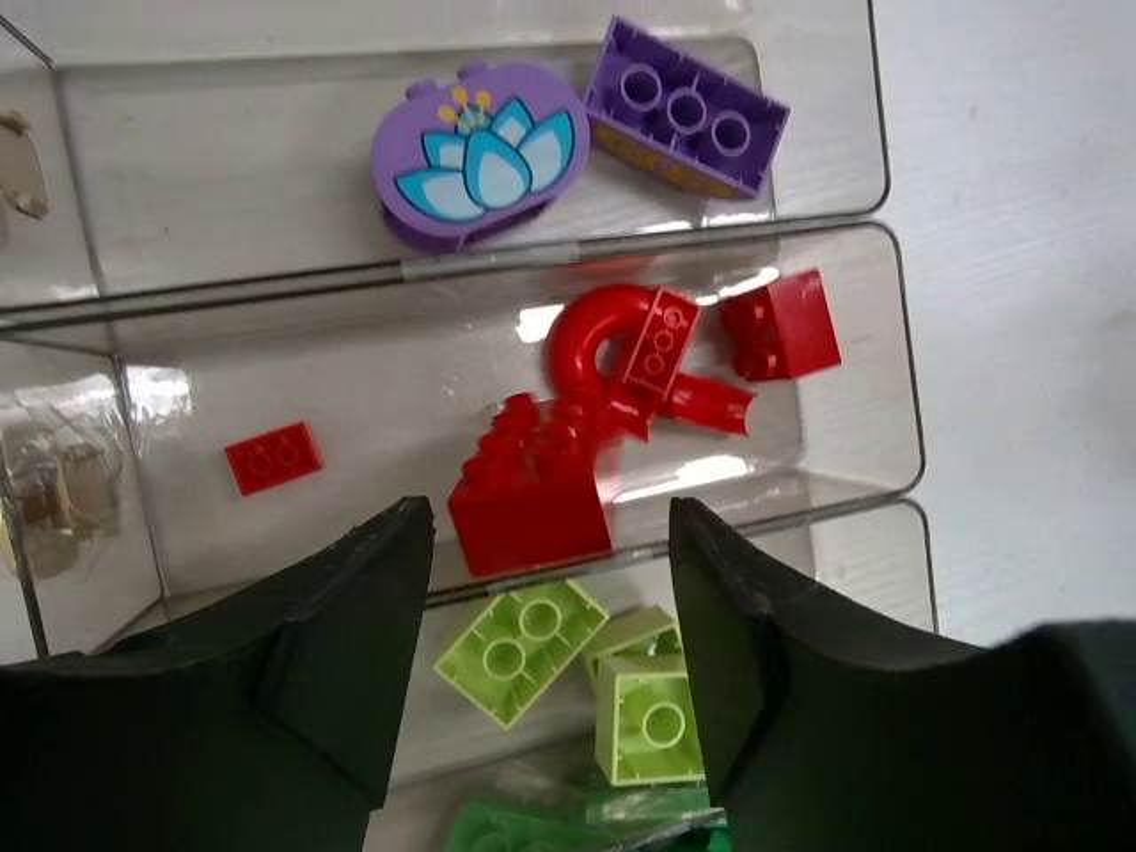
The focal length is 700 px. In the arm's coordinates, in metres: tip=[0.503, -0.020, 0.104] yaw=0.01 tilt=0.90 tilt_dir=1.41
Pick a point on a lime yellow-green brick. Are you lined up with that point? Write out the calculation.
Lime yellow-green brick: at (522, 638)
Where the gripper would land if lowered vertically: (527, 499)
Gap right in the picture ≈ 0.005 m
Gap up in the picture ≈ -0.047 m
Picture right, in the arm's axes = (cos(yaw), sin(yaw)) = (cos(0.01), sin(0.01)) = (1.000, 0.010)
Picture up, in the arm's axes = (-sin(yaw), cos(yaw)) = (-0.010, 1.000)
Move = gap right × picture right + gap up × picture up = 0.005 × (1.000, 0.010) + (-0.047) × (-0.010, 1.000) = (0.005, -0.047) m
Target = tip + move = (0.503, -0.020) + (0.005, -0.047) = (0.508, -0.067) m
Length of the move = √(0.005² + (-0.047)²) = 0.047 m
Lined up (within 0.02 m)? 0.047 ≥ 0.02, so no
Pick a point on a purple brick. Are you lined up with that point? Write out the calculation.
Purple brick: at (668, 114)
Where the gripper would land if lowered vertically: (527, 499)
Gap right in the picture ≈ 0.049 m
Gap up in the picture ≈ 0.115 m
Picture right, in the arm's axes = (cos(yaw), sin(yaw)) = (cos(0.01), sin(0.01)) = (1.000, 0.010)
Picture up, in the arm's axes = (-sin(yaw), cos(yaw)) = (-0.010, 1.000)
Move = gap right × picture right + gap up × picture up = 0.049 × (1.000, 0.010) + 0.115 × (-0.010, 1.000) = (0.048, 0.115) m
Target = tip + move = (0.503, -0.020) + (0.048, 0.115) = (0.551, 0.095) m
Length of the move = √(0.048² + 0.115²) = 0.125 m
Lined up (within 0.02 m)? 0.125 ≥ 0.02, so no
